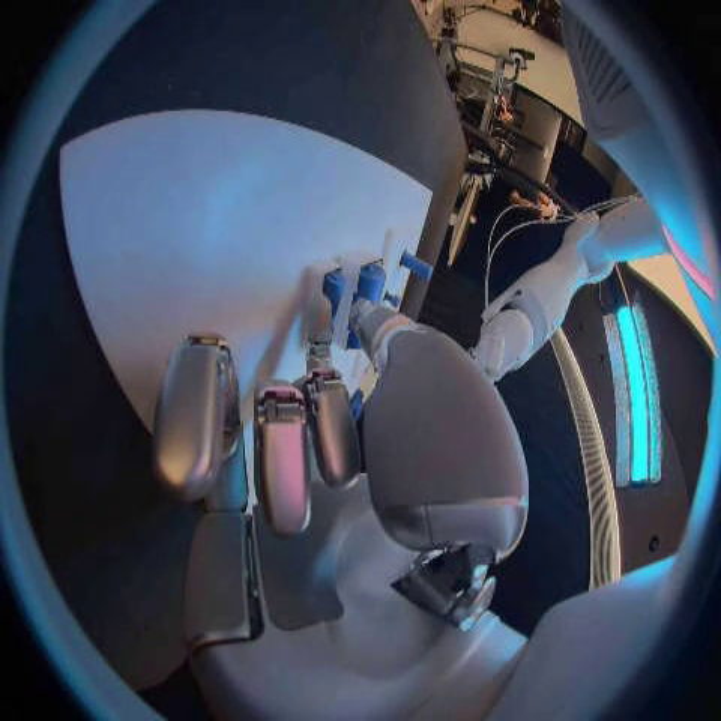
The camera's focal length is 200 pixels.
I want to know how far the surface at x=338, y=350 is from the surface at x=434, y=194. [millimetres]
293

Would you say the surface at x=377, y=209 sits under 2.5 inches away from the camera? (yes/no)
no

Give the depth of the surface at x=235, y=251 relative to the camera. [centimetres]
7.3

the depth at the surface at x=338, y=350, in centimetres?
20.8

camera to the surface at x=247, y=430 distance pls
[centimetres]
12.3

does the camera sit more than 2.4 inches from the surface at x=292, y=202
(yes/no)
yes

